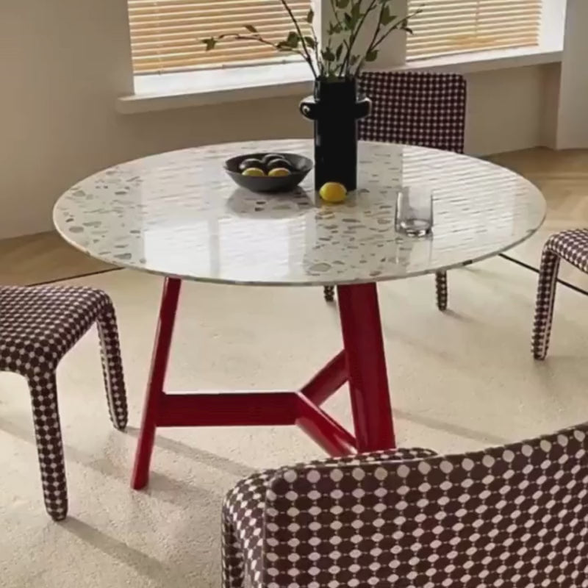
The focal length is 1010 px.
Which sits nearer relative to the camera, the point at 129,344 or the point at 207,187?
the point at 207,187

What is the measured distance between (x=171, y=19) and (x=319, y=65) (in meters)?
2.17

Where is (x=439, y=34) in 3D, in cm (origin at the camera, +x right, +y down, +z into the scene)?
(70, -125, 487)

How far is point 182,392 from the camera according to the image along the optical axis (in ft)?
8.65

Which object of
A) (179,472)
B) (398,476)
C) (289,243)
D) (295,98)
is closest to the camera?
(398,476)

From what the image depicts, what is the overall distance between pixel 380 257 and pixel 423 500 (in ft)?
2.88

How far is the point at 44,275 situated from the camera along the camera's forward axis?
366cm

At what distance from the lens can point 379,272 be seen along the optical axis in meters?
1.85

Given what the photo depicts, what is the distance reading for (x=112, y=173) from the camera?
246 centimetres

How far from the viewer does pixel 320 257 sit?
6.33ft

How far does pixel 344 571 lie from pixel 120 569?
1.09 meters

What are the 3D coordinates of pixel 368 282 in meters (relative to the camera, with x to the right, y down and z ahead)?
(0.14, -0.02, 1.84)

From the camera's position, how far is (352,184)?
231 cm

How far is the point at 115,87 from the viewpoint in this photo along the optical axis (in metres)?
4.03

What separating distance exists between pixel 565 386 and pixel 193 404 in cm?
113

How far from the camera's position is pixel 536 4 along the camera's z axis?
507 cm

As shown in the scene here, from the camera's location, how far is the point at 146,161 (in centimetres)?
255

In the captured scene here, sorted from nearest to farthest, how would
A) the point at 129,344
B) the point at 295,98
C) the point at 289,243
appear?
the point at 289,243, the point at 129,344, the point at 295,98

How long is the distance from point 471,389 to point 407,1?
2369 mm

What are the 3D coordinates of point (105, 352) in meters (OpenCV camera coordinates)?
(-0.47, 0.15, 2.53)

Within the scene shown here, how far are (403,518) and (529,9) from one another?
4.44 m

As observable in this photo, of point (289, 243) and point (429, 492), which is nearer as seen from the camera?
point (429, 492)

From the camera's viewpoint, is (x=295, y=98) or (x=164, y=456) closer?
(x=164, y=456)
